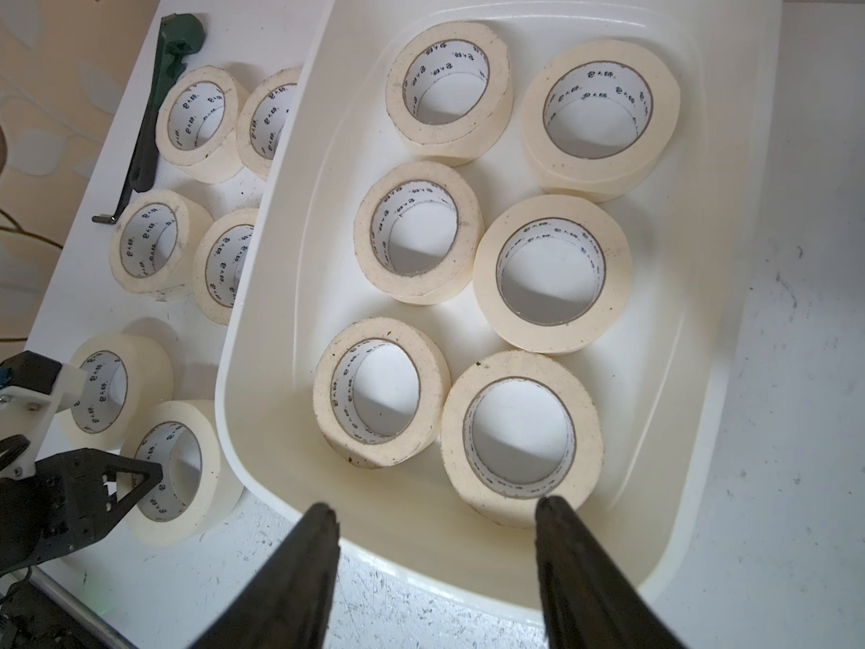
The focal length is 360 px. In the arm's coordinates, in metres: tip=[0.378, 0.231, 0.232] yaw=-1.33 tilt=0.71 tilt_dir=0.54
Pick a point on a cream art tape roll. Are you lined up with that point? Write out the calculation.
Cream art tape roll: pixel (604, 98)
Spot straight below the gripper: (494, 441)
Gap right in the picture ≈ 0.105 m
Gap up in the picture ≈ 0.278 m
Picture right, in the arm's axes = (cos(yaw), sin(yaw)) = (cos(-1.33), sin(-1.33)) = (0.238, -0.971)
Picture up, in the arm's axes = (-sin(yaw), cos(yaw)) = (0.971, 0.238)
Move = gap right × picture right + gap up × picture up = 0.105 × (0.238, -0.971) + 0.278 × (0.971, 0.238) = (0.295, -0.036) m
New position = tip + move = (0.378, 0.231) + (0.295, -0.036) = (0.673, 0.195) m
Distance to move = √(0.295² + (-0.036)²) = 0.297 m
Lined up (within 0.02 m)? 0.297 ≥ 0.02, so no
